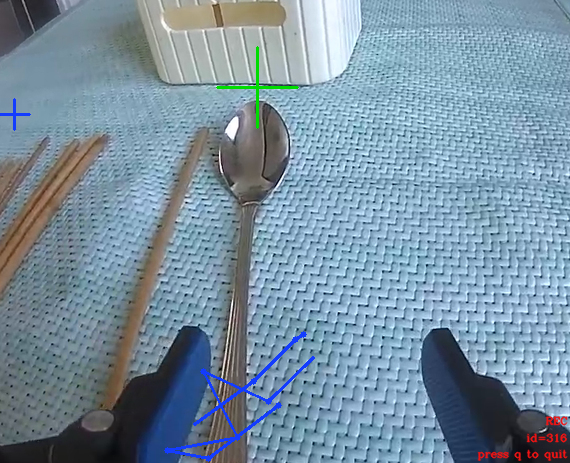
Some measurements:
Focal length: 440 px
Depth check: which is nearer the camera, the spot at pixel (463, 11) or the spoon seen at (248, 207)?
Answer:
The spoon seen at (248, 207).
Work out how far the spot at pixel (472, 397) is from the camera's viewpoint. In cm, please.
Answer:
8.1 centimeters.
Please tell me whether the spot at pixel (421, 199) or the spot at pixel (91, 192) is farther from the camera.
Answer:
The spot at pixel (91, 192).
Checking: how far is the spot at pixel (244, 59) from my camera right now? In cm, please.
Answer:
30.1 centimeters.
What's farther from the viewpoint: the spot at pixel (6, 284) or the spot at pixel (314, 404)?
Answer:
The spot at pixel (6, 284).
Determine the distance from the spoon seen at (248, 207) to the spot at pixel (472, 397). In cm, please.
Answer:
16.7 centimeters.
